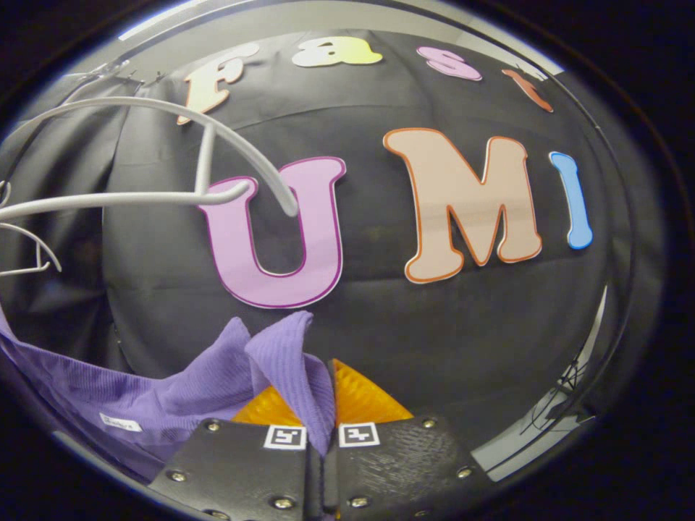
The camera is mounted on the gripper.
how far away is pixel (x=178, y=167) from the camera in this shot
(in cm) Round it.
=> 40 cm
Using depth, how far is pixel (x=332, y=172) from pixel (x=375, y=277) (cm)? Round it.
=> 21 cm
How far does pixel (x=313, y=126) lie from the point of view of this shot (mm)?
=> 362 mm
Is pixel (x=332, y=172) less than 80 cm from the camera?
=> yes
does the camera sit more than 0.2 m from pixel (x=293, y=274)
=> yes
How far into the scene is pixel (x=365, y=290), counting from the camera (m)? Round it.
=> 0.38 m
